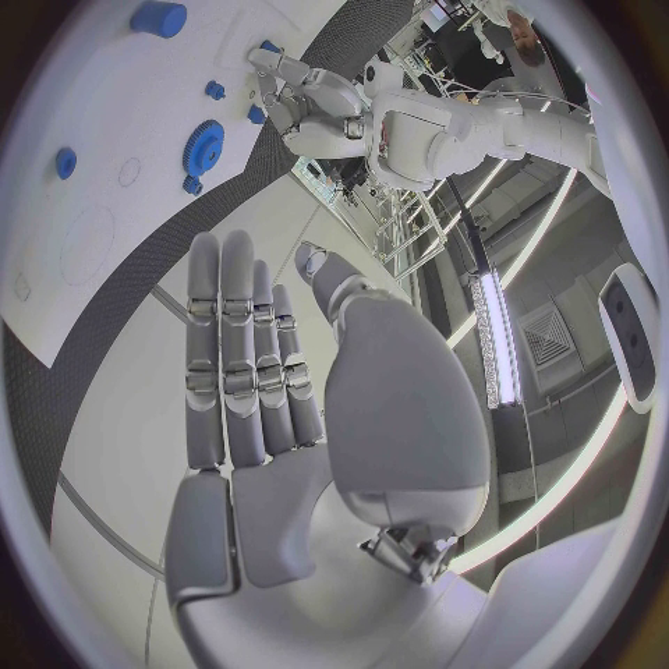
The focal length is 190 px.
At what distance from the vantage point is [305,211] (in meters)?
1.14

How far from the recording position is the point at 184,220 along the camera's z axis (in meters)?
0.22

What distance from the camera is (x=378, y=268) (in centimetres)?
120.2

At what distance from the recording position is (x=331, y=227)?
116.4cm

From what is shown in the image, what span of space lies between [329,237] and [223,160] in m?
1.03

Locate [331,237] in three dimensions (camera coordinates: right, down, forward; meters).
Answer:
(0.017, -0.508, 1.178)

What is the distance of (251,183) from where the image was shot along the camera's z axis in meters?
0.37

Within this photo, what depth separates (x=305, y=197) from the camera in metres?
1.09

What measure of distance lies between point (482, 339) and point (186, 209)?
81.3 cm

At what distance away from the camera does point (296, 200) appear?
106.0cm

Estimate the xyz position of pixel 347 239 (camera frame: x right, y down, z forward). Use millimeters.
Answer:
(125, -497, 1166)

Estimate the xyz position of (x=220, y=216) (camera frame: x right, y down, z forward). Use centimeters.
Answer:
(-22.8, -20.0, 33.3)

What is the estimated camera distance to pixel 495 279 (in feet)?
1.68

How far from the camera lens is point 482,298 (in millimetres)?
538
